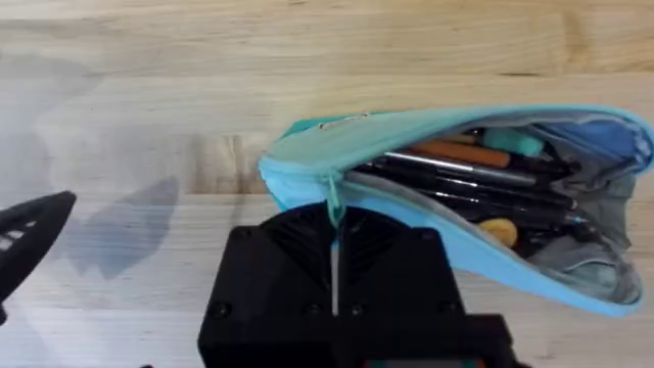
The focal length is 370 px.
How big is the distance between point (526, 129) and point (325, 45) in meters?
0.155

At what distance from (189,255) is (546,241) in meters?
0.257

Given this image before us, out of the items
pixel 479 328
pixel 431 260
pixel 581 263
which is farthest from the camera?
pixel 581 263

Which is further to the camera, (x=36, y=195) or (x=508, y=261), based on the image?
(x=36, y=195)

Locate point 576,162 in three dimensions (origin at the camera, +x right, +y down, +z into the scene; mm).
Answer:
(160, -11, 243)

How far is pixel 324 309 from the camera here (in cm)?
10.9

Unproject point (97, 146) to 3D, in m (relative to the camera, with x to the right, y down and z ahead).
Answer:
(-0.182, -0.025, 0.292)

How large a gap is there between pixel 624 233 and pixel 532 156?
70 millimetres

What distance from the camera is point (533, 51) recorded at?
0.279m

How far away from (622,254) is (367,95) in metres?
0.193

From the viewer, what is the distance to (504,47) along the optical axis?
0.919 feet

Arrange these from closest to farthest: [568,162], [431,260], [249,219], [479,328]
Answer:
[479,328], [431,260], [568,162], [249,219]

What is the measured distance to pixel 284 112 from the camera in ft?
0.939

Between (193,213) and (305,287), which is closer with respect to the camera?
(305,287)

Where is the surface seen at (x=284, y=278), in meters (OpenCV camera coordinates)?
(-0.015, 0.032, 0.121)

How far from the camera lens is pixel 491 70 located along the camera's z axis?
28.0 cm

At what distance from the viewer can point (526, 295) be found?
279 mm

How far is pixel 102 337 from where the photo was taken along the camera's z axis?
0.955ft

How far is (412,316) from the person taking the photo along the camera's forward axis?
10.4 cm

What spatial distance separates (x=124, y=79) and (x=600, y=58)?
0.362 meters

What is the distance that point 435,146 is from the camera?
0.812 feet

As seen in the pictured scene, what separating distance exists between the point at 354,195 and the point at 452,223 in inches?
2.17

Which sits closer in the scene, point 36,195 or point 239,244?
point 239,244
